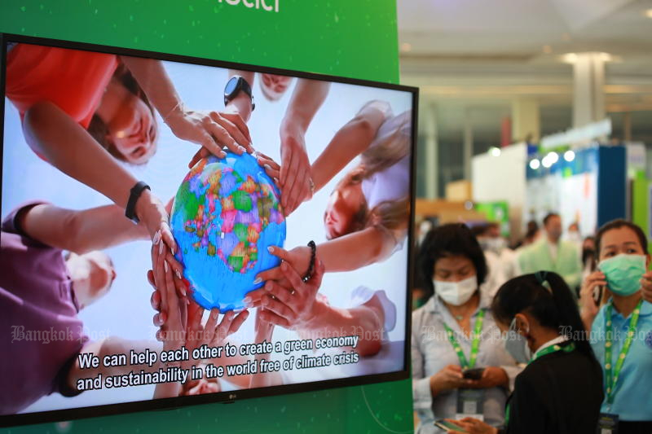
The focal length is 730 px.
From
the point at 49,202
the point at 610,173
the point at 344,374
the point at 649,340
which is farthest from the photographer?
the point at 610,173

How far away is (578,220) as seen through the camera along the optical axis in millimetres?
10039

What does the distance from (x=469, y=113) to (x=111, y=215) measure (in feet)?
62.6

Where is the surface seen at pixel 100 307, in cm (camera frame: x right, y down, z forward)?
(-66, 26, 213)

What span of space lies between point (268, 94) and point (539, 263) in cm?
609

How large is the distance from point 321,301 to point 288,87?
75cm

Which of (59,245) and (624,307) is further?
(624,307)

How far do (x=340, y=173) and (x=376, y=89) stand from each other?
1.12ft

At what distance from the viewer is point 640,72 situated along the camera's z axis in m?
14.7

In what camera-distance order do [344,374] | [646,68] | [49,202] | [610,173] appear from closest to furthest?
[49,202] < [344,374] < [610,173] < [646,68]

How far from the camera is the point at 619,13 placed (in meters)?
10.0

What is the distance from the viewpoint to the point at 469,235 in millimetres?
3295

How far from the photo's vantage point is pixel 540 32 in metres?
11.3

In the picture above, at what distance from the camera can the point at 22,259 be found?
2018mm

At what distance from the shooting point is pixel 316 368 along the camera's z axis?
8.38 feet

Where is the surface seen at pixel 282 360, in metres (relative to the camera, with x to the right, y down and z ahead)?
(-0.15, 0.48, 2.47)

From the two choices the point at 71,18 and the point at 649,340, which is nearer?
the point at 71,18

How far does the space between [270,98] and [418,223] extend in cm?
813

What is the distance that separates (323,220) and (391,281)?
373 millimetres

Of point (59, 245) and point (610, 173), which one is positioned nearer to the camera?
point (59, 245)

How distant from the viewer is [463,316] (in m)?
3.23

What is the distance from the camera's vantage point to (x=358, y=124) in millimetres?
2625

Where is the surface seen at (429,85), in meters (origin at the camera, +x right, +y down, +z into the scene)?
(2.16, -2.76, 15.34)
